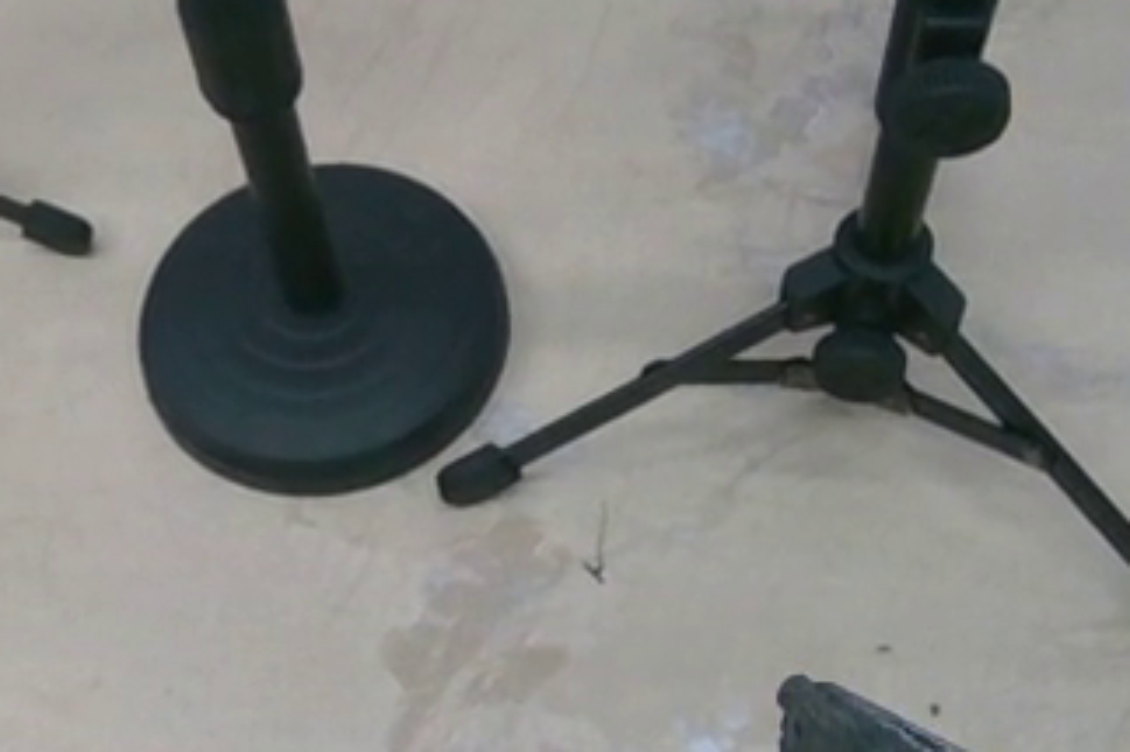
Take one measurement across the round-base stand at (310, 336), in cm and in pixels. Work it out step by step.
True size ~ 10.6 cm
Edges: (149, 384), (502, 281)
Size in the image = sqrt((502 - 149)**2 + (384 - 281)**2) = 368 px
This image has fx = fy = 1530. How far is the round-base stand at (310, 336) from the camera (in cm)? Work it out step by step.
Depth = focal length * true size / size in the image = 1530 * 10.6 / 368 = 44.1 cm
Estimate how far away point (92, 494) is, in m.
0.443
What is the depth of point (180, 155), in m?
0.502
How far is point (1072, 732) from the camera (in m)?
0.370
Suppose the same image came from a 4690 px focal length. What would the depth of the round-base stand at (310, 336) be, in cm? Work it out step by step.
Depth = focal length * true size / size in the image = 4690 * 10.6 / 368 = 135.1 cm
